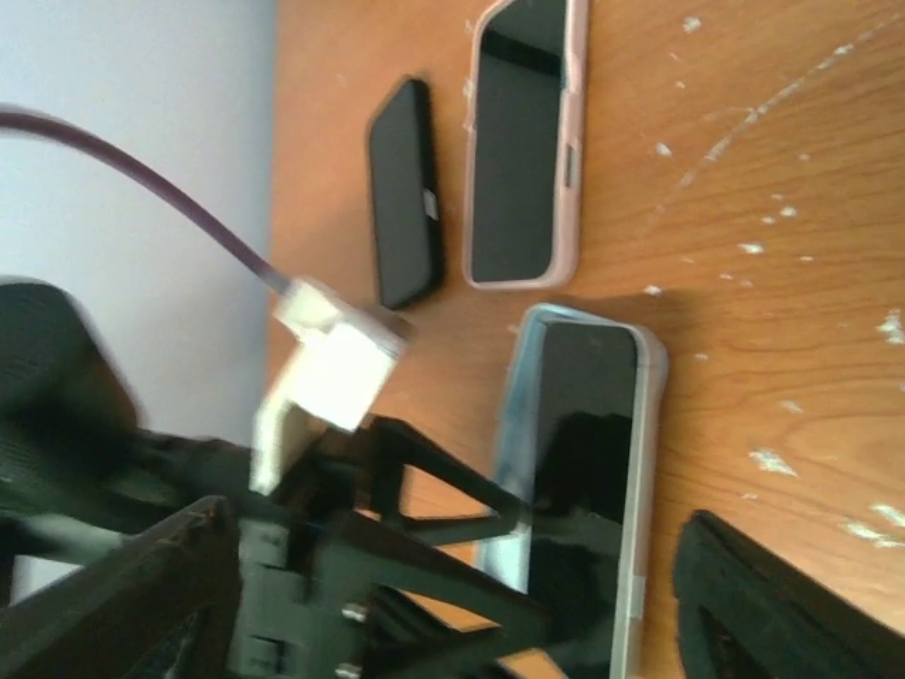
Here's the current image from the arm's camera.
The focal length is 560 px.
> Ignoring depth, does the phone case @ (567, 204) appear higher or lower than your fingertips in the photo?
Higher.
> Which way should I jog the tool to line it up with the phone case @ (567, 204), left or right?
Right.
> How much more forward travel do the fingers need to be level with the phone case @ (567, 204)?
7.0 in.
